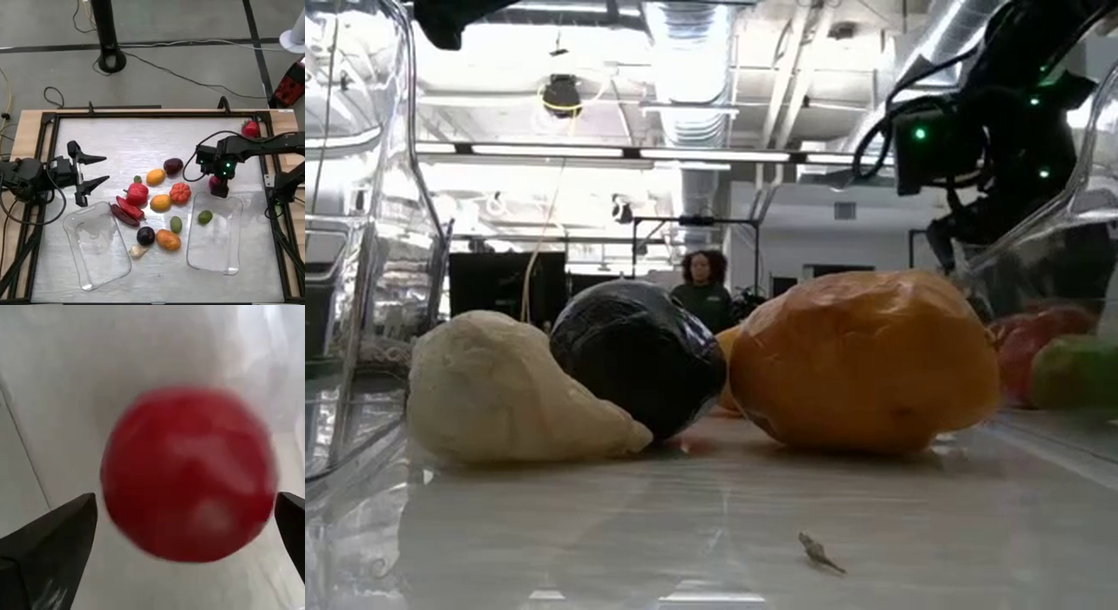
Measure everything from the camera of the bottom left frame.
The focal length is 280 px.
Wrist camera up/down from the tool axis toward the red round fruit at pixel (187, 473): up
